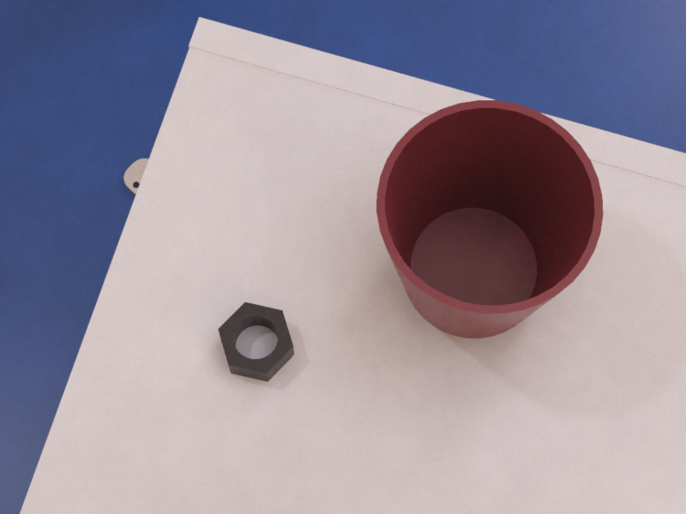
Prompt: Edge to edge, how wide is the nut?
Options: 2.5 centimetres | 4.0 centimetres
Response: 2.5 centimetres

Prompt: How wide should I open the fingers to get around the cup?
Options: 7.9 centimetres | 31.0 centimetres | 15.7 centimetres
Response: 7.9 centimetres

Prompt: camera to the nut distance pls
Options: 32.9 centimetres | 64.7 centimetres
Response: 64.7 centimetres

